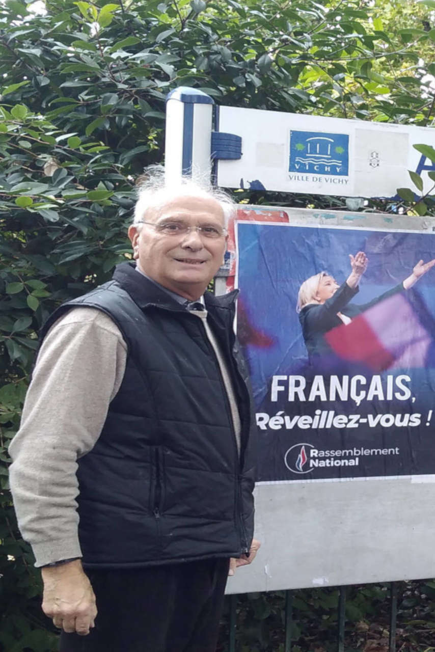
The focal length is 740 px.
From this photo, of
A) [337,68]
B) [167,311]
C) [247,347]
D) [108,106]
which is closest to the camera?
[167,311]

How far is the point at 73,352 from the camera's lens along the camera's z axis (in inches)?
68.5

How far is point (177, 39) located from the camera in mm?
3311

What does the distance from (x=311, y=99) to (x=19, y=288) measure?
6.24 ft

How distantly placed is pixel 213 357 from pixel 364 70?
7.03ft

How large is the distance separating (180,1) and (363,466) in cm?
220

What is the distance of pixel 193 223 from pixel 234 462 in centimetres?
66

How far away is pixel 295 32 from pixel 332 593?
2.58 m

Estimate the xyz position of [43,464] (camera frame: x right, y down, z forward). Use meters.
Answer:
(-0.40, 0.32, 1.69)

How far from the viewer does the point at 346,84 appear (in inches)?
161

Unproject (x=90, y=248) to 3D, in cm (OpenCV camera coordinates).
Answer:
(-49, -30, 284)

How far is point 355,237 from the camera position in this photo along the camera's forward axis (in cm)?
266

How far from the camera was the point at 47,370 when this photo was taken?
176cm

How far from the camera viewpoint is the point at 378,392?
8.71 feet

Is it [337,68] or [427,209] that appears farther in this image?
[337,68]

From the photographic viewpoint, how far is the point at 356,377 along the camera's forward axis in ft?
8.62

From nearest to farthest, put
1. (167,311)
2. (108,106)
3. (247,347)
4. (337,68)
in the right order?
(167,311) → (247,347) → (108,106) → (337,68)

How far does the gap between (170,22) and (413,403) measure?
2082 mm

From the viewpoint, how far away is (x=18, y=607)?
2850mm

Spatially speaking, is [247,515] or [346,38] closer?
[247,515]

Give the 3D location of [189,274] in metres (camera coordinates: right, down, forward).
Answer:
(-0.07, -0.14, 1.99)

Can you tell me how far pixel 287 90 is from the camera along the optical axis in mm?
3436
